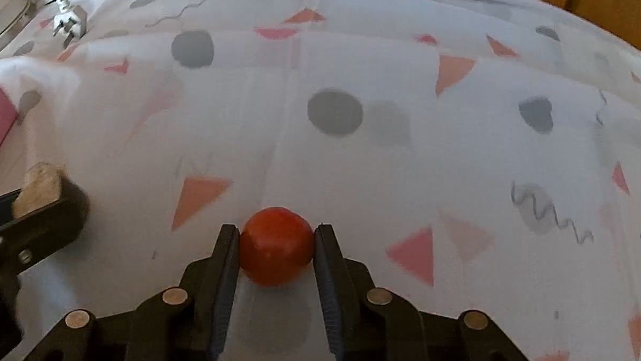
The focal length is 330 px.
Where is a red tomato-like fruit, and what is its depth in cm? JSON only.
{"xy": [276, 245], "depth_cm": 11.0}
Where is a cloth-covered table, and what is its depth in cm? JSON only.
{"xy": [389, 121], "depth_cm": 17.1}
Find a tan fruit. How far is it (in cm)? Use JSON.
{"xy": [40, 183], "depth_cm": 12.1}
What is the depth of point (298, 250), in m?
0.11
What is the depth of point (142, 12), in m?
0.27
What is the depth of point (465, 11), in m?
0.24
